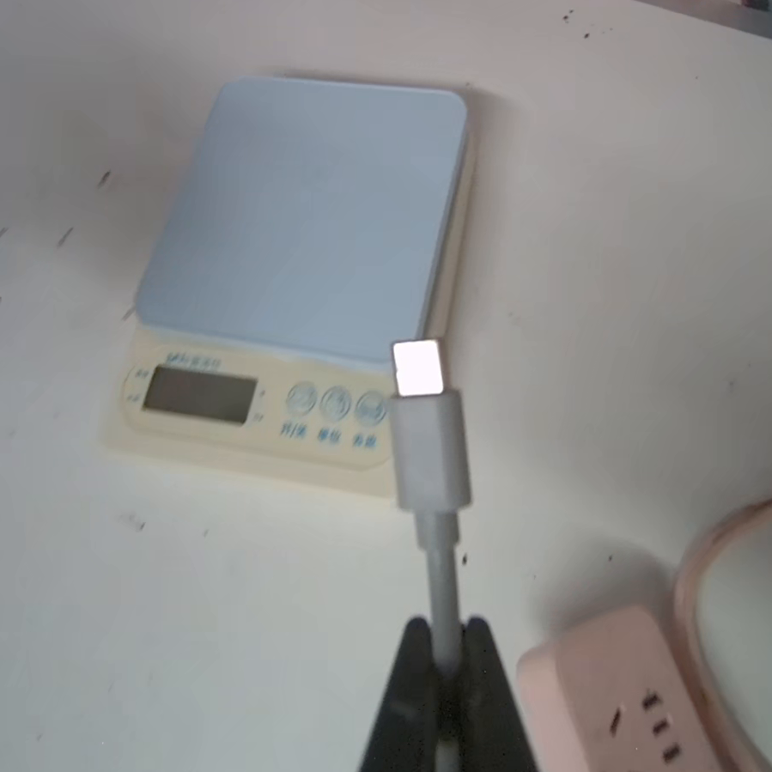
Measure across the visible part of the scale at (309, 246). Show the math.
Physical span ~ 16.8 cm
Edge pixels: (253, 474), (342, 82)
Span in pixels = sqrt((342 - 253)**2 + (474 - 82)**2) = 402 px
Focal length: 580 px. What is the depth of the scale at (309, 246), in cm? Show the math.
Distance = focal length * physical span / span in pixels = 580 * 16.8 / 402 = 24.2 cm
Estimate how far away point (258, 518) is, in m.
0.237
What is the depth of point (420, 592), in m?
0.219
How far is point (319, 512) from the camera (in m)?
0.235
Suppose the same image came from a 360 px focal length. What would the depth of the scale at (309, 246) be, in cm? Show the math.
Distance = focal length * physical span / span in pixels = 360 * 16.8 / 402 = 15.0 cm
